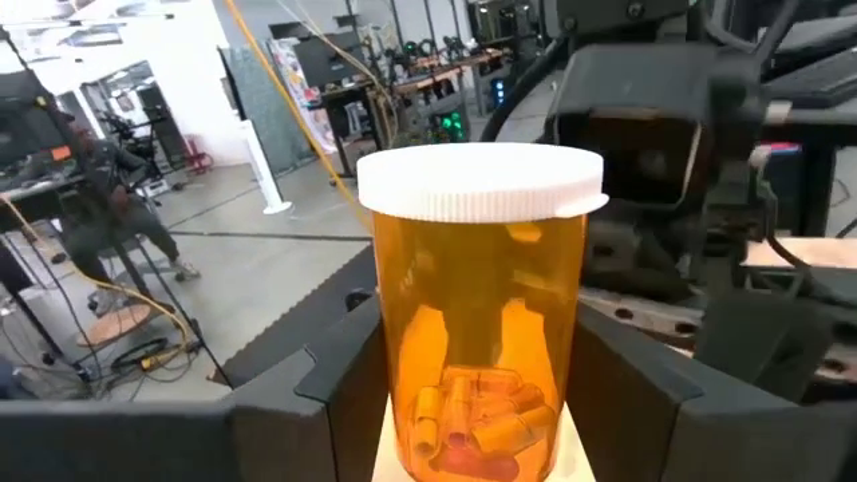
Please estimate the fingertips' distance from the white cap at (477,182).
The gap is 5.1 cm.
